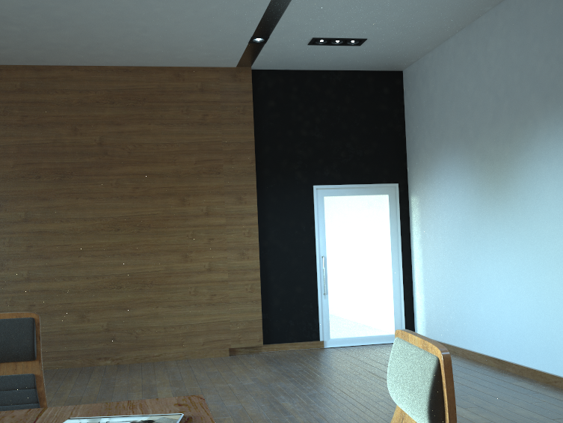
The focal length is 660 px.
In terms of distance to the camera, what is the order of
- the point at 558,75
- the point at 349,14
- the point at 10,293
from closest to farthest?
the point at 558,75 → the point at 349,14 → the point at 10,293

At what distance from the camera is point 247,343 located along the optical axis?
8446 mm

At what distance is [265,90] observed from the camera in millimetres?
8809

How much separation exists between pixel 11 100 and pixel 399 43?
4723 mm

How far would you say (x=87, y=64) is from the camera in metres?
8.17

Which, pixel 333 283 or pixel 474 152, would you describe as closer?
pixel 474 152

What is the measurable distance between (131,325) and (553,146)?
5203mm

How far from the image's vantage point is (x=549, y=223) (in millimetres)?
6066

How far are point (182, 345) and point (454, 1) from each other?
503 cm

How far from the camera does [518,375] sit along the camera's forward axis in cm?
653

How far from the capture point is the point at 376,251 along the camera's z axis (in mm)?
9025

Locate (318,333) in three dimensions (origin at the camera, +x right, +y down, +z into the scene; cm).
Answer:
(50, 162, 875)

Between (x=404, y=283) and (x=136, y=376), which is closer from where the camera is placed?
(x=136, y=376)

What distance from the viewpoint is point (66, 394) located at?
6.39 m

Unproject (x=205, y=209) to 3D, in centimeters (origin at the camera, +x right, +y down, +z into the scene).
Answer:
(-98, -3, 844)

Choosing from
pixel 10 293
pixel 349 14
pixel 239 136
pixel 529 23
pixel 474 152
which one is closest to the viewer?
pixel 529 23

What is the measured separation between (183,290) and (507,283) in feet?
12.7

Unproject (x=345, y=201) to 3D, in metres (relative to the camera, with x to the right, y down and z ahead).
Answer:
(0.87, -0.13, 8.97)

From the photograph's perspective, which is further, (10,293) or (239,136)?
(239,136)

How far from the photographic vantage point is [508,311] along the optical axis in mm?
6767

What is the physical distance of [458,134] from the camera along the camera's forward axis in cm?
771

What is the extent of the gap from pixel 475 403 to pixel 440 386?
4.41 metres

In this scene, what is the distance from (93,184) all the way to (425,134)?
4.25 meters
